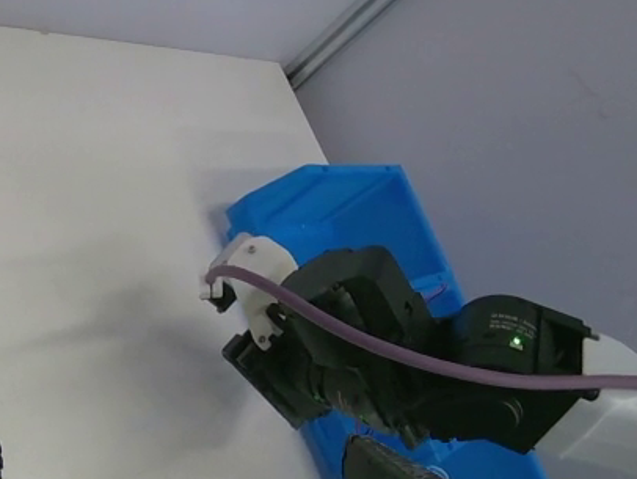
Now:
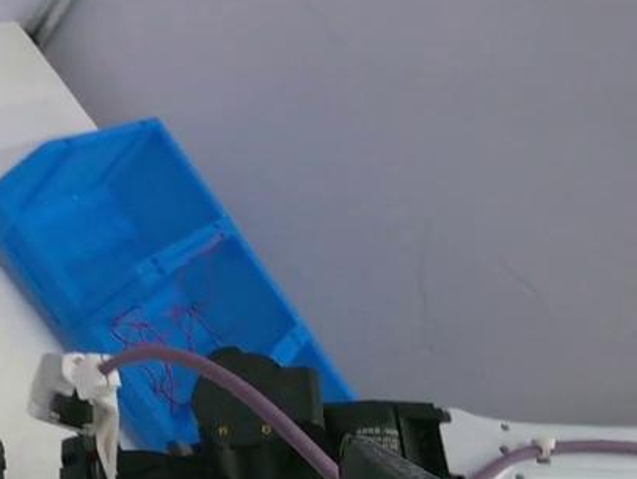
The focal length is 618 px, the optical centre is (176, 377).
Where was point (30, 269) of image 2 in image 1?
hidden
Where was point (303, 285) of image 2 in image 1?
hidden
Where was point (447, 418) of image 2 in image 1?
moved
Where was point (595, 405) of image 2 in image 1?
out of view
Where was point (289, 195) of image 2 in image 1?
[513, 264]
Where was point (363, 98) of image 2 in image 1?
[622, 178]
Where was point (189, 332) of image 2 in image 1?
hidden
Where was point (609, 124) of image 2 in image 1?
out of view
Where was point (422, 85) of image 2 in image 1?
out of view
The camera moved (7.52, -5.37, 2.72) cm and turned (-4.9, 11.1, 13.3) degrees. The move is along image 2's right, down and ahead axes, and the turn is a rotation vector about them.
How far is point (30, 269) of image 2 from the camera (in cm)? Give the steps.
Match in image 1: hidden, so can't triangulate
Depth ≈ 59.7 cm
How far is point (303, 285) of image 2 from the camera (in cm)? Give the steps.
Match in image 1: hidden, so can't triangulate
Depth ≈ 84.5 cm
